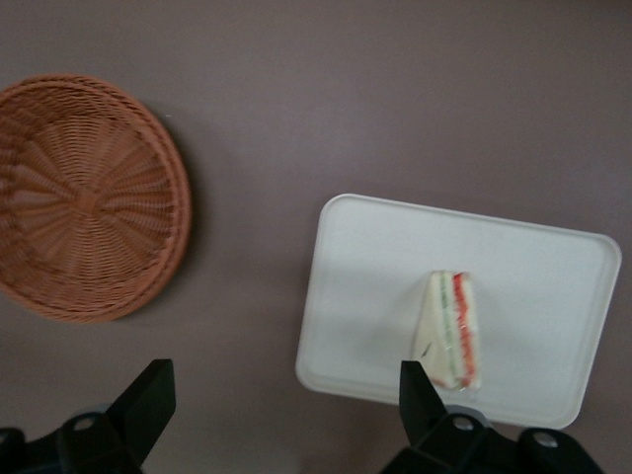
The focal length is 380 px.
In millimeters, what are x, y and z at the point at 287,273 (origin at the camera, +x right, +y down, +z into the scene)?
(-40, 40, 503)

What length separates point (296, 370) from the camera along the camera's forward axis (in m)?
0.518

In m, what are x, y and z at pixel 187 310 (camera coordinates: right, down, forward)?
(-0.178, 0.092, 0.516)

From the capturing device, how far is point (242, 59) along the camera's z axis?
468mm

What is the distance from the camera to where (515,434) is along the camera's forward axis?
516 mm

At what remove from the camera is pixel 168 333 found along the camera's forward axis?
20.57 inches

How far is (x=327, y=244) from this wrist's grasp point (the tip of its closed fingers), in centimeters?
33.3

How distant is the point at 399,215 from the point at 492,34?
239mm

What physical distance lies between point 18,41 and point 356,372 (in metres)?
0.605

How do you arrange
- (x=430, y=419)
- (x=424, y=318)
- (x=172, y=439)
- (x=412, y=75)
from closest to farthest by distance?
(x=430, y=419) → (x=412, y=75) → (x=424, y=318) → (x=172, y=439)

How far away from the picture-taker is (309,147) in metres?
0.479

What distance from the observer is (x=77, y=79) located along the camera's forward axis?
1.395 feet

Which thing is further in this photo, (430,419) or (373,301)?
(373,301)

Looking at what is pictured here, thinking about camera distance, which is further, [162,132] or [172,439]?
[172,439]

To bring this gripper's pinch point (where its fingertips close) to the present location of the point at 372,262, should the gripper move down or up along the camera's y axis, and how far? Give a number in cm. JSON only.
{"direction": "up", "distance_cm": 2.7}

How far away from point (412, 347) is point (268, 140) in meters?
0.327

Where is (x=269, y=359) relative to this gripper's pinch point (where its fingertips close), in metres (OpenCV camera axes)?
(-0.055, 0.108, 0.358)

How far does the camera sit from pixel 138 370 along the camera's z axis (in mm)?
533

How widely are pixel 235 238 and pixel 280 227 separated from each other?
61mm

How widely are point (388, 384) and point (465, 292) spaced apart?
16.2cm

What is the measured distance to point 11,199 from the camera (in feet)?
1.614

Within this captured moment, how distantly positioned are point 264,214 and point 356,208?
11.9 centimetres

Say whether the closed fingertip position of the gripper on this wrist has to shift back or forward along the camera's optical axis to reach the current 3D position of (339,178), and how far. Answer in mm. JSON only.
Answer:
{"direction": "forward", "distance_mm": 319}

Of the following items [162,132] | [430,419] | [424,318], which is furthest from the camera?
[424,318]

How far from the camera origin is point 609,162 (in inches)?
18.22

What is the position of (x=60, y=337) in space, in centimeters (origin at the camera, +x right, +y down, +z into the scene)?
(-36.1, 13.3, 53.2)
